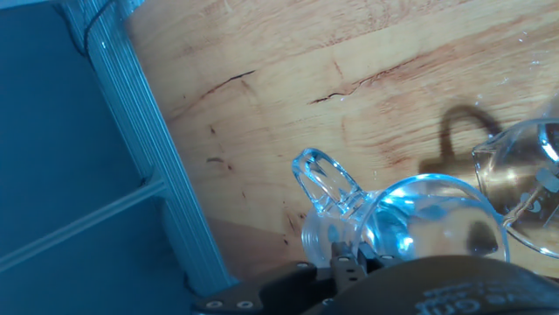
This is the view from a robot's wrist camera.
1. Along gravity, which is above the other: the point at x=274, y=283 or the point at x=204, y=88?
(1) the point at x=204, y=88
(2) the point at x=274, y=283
2
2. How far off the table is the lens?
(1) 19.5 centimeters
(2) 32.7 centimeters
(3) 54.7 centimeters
2
